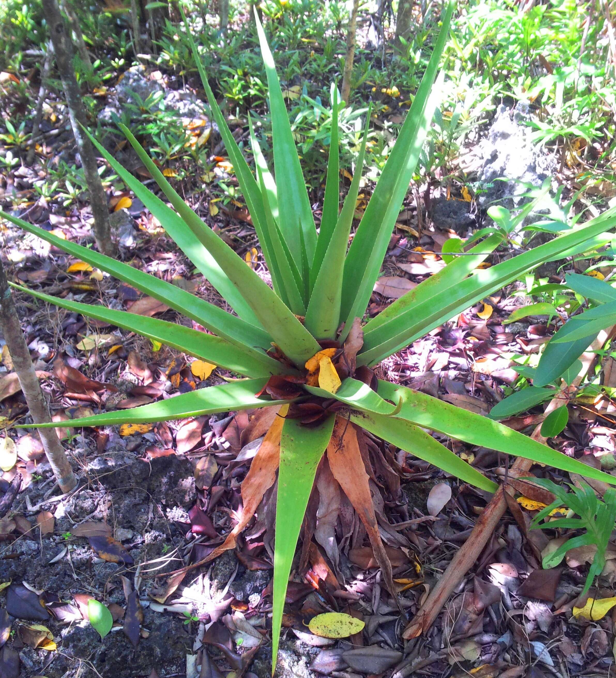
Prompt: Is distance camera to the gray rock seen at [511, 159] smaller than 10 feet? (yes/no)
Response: yes

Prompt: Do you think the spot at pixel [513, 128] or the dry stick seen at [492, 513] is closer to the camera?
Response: dry stick seen at [492, 513]

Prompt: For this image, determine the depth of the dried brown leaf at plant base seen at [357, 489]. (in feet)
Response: 4

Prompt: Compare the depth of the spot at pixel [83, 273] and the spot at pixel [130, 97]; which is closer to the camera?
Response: spot at pixel [83, 273]

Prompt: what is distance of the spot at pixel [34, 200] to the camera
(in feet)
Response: 6

